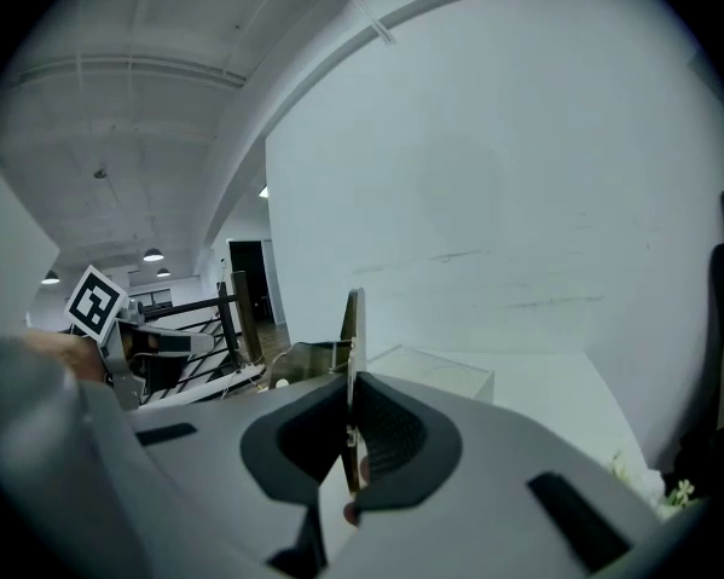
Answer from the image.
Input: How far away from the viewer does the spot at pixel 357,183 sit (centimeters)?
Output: The camera is 63.3 centimeters from the spot at pixel 357,183.
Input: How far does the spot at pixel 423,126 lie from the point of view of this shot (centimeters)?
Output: Looks like 43.9 centimeters.
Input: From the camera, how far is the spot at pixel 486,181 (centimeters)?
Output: It's about 38.5 centimeters away.
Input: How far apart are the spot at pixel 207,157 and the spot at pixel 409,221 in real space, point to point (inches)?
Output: About 160.7 inches.
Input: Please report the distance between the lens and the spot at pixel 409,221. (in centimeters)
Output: 54.6 centimeters.
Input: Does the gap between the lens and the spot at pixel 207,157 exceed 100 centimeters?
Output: Yes.
